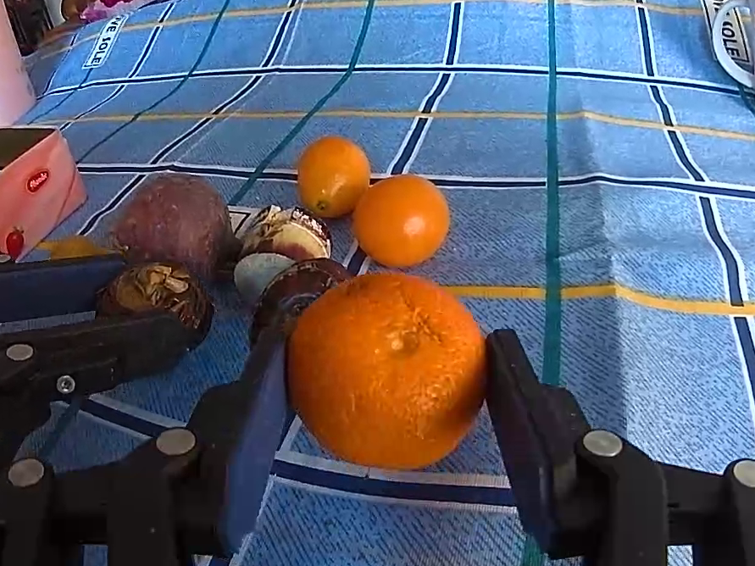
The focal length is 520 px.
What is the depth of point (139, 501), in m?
0.062
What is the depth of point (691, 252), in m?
0.186
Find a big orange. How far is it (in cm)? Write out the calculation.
Location: (385, 352)
Edge pixels: (288, 371), (485, 371)
Size in pixels = 485 - 288 = 197 px
Physical size ≈ 4.2 cm
Distance = focal length * physical size / size in pixels = 520 * 4.2 / 197 = 11.1 cm
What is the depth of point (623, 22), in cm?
37.0
